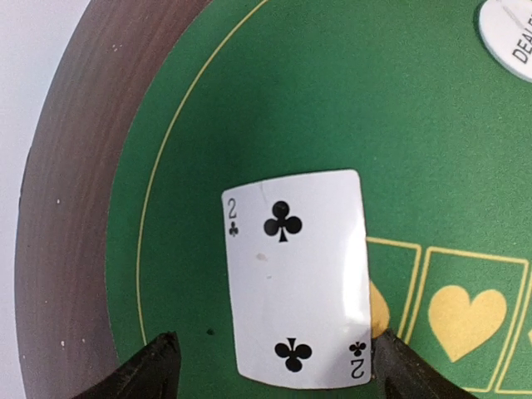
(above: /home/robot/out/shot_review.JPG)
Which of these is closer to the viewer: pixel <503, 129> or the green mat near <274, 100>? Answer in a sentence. That would be pixel <503, 129>.
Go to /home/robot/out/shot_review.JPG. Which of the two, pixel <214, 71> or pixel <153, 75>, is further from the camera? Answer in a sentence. Pixel <153, 75> is more distant.
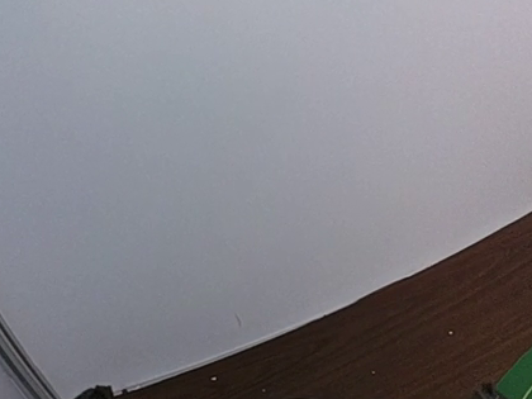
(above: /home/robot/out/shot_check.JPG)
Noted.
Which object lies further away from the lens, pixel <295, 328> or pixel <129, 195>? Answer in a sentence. Pixel <295, 328> is the farther one.
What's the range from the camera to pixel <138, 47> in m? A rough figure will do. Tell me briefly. Approximately 0.43m.
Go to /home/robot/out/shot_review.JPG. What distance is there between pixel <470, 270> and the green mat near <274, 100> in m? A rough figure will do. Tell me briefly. Just about 0.10m.
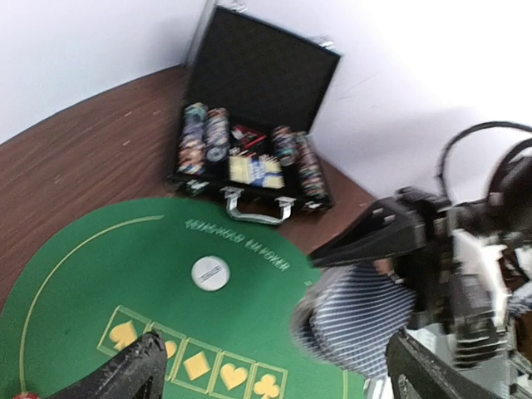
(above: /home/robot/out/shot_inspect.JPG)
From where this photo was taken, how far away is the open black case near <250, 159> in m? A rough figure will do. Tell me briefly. Somewhere near 0.50m.
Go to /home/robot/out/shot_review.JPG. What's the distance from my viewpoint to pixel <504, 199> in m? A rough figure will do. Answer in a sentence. It's 0.08m away.
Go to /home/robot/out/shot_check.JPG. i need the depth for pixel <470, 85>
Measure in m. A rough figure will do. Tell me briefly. About 0.55m from the camera.
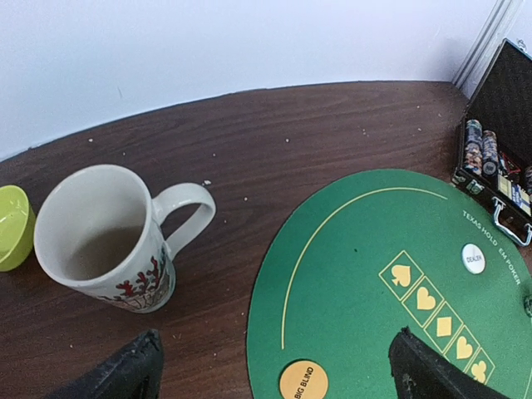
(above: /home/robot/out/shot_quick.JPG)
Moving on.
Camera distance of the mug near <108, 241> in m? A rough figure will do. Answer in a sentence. The camera is 0.23m from the mug near <108, 241>.
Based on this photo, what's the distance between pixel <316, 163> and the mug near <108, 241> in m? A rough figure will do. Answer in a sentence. It's about 0.29m.
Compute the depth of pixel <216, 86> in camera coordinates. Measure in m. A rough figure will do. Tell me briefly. Close to 0.44m.
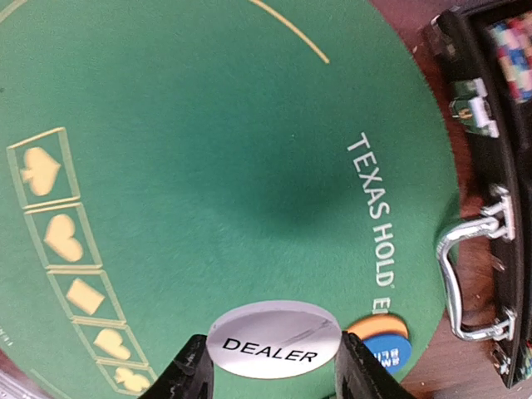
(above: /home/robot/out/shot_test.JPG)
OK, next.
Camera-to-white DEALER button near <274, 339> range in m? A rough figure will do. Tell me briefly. Maybe 0.08m.
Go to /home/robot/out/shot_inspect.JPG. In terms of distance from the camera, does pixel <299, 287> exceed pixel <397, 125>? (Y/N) N
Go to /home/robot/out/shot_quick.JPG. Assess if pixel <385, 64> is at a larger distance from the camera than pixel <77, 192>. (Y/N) Y
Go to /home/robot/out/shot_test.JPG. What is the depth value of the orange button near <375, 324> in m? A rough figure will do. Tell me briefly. Somewhere near 0.15m.
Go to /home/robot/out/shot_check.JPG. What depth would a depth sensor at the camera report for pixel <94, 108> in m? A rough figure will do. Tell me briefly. Estimated at 0.44m.
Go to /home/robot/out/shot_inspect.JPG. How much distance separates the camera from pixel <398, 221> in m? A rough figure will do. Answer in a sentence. The camera is 0.17m from pixel <398, 221>.
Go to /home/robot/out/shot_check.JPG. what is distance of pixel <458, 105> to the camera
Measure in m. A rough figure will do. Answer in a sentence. The depth is 0.55m.
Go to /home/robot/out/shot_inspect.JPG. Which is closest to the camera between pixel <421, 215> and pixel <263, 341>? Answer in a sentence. It looks like pixel <421, 215> is nearer.
